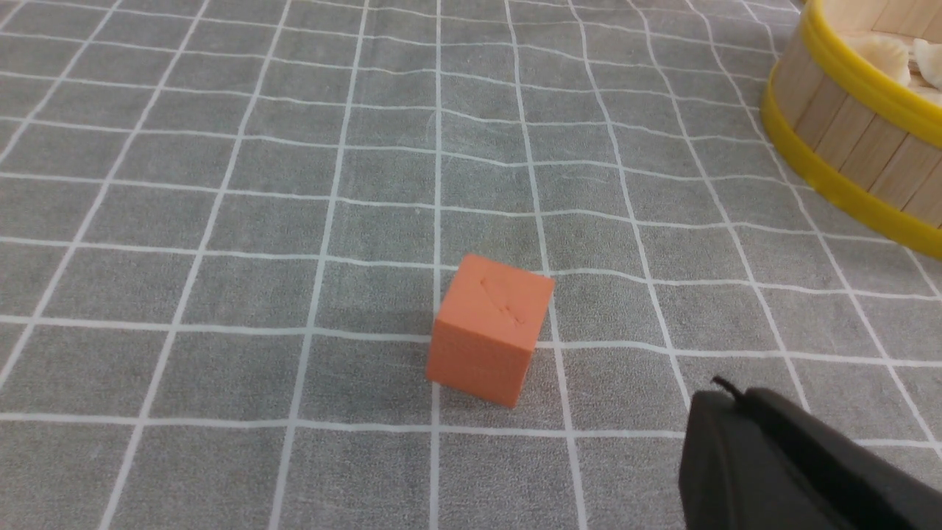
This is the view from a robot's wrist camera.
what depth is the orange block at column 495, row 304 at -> 23.1 centimetres
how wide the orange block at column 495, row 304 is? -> 3.4 centimetres
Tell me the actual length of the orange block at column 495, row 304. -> 4.8 centimetres
